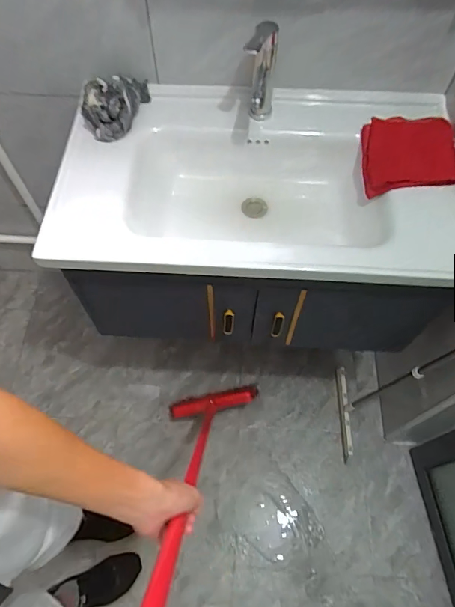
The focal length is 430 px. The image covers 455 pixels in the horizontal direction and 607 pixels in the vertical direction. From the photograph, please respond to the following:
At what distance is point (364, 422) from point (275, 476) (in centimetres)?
34.6

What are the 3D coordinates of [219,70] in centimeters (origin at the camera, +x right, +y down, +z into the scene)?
(-1.8, -52.3, 97.2)

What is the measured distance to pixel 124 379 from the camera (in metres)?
1.501

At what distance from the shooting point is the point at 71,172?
937 mm

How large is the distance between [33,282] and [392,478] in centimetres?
143.6

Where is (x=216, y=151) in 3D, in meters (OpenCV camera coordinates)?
(-0.024, -0.341, 0.969)

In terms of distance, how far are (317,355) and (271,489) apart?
465 millimetres

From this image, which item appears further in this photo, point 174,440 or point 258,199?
point 174,440

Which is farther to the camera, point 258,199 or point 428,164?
point 258,199

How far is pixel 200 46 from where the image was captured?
37.69 inches

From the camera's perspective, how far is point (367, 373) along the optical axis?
4.811 feet

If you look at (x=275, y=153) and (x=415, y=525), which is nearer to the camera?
(x=275, y=153)

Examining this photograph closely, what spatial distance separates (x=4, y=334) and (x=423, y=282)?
1446mm

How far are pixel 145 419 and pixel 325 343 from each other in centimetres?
69.2

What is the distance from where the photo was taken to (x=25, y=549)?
0.594m

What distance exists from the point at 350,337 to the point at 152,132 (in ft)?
2.122

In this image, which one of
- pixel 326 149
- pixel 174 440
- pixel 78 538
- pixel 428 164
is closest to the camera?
pixel 428 164

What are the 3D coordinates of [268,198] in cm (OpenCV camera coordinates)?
(9.5, -24.3, 100.2)

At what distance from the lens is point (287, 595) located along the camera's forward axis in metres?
1.190

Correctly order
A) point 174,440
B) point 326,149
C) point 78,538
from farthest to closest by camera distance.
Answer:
1. point 174,440
2. point 78,538
3. point 326,149

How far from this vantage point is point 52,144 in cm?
110.7

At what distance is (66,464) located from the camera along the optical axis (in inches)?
16.45

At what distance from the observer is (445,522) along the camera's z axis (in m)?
1.177
